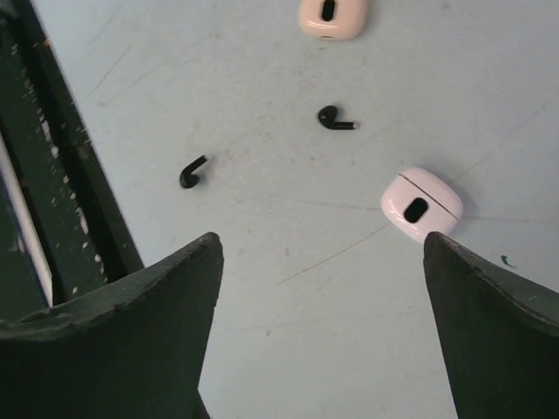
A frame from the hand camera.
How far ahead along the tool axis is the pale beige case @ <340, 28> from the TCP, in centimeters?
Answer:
The pale beige case @ <340, 28>: 21.8 cm.
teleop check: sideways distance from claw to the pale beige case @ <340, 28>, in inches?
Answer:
Best guess: 0.6 in right.
